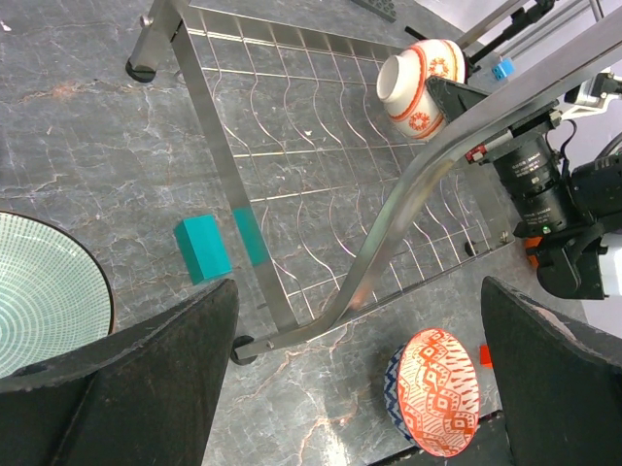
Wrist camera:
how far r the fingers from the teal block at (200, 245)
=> 21.9 cm
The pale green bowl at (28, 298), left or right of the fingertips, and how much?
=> 19.0 cm to the left
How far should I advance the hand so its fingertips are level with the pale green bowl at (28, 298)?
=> 4.4 cm
